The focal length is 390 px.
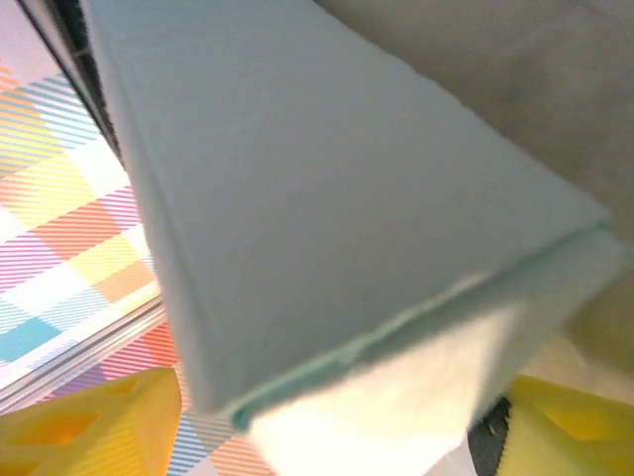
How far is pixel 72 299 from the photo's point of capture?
0.629 m

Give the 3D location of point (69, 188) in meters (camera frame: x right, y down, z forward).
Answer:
(-0.295, -0.061, 0.469)

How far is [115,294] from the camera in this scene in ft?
2.262

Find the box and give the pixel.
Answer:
[327,198]

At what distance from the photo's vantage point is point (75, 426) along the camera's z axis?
7.3 cm

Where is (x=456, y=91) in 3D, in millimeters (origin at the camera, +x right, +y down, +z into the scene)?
(25, -26, 69)

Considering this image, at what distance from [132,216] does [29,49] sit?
0.887 feet

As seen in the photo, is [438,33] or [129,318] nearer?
[438,33]

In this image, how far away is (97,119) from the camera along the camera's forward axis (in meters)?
0.246

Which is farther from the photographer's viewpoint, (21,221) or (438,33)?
(21,221)

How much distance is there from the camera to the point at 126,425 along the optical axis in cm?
6.9

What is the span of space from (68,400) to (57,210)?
49.6 centimetres

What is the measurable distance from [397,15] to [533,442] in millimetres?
77

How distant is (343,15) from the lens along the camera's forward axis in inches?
3.20

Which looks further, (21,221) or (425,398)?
(21,221)

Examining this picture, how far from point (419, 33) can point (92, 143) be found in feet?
1.533

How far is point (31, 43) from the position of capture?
335mm

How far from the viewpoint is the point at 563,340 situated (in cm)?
7.8
